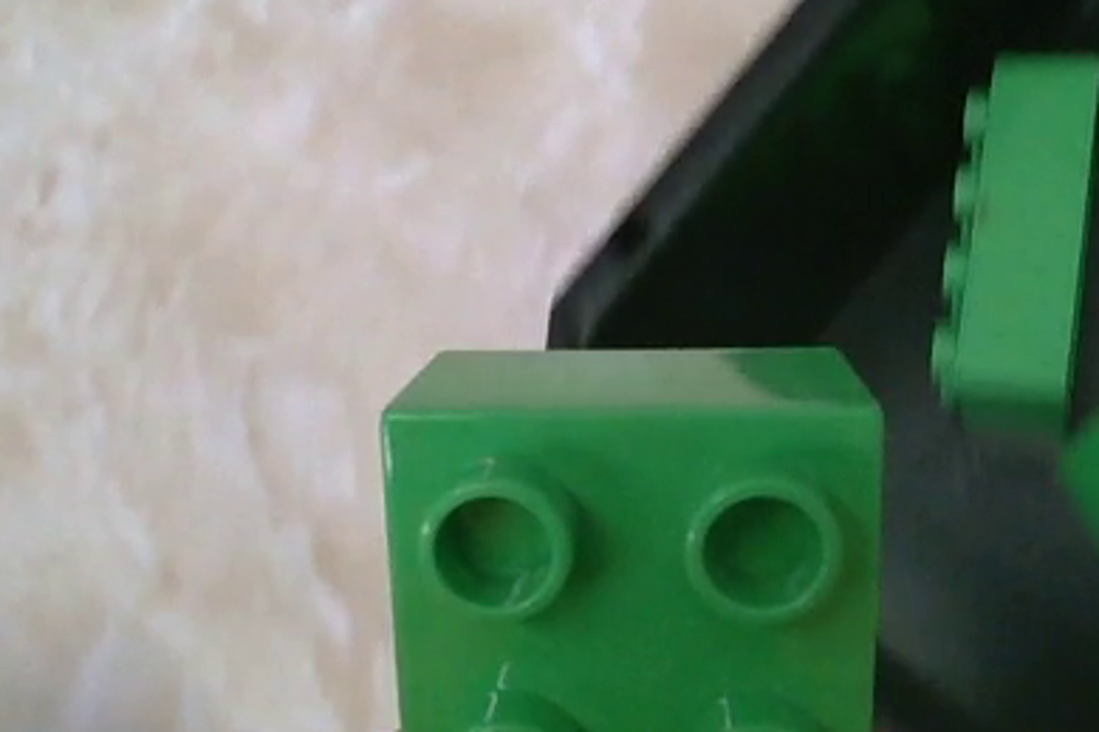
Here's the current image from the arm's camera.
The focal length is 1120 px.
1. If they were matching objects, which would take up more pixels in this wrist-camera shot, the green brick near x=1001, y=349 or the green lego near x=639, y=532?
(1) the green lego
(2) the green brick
1
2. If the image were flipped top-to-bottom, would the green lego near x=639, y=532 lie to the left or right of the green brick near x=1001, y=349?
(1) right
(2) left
2
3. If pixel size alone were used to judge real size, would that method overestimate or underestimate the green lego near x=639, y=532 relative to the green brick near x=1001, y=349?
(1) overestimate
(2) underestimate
1
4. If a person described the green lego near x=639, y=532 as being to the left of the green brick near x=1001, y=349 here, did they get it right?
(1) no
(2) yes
2
